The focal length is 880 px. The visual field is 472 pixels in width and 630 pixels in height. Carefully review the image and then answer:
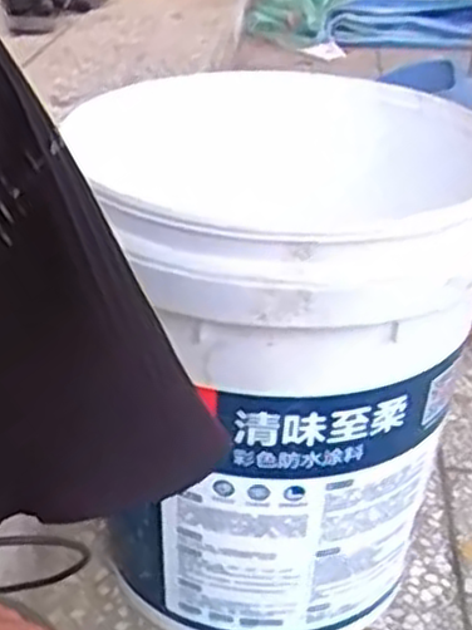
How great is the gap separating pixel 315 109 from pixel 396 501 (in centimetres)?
30.2

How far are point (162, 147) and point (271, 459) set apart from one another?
313mm

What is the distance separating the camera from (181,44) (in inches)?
67.57

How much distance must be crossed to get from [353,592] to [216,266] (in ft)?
1.005

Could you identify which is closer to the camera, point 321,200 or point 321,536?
point 321,536

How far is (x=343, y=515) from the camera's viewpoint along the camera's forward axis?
0.591 meters

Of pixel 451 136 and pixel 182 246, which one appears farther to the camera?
pixel 451 136

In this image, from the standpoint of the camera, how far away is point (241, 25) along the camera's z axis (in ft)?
6.527

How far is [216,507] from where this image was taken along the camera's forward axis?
57.7cm

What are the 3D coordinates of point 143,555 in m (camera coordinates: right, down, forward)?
(-0.069, 0.180, 0.643)

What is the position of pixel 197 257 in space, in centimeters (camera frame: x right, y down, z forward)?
(-2.1, -2.9, 47.3)

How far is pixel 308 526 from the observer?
58.6cm

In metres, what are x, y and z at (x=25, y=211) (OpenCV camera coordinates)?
(-0.072, -0.035, 0.306)

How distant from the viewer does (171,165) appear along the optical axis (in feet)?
2.453

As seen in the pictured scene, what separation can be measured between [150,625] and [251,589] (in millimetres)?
114

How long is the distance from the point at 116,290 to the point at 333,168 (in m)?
0.417

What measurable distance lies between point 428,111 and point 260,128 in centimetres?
14.0

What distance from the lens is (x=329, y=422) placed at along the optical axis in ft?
1.767

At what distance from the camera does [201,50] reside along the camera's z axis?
168.9cm

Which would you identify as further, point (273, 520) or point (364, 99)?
point (364, 99)

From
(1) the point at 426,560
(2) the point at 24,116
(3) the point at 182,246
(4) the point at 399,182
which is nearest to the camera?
(2) the point at 24,116

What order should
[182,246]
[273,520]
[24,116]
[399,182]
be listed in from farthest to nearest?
[399,182], [273,520], [182,246], [24,116]

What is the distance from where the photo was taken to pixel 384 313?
0.484 meters
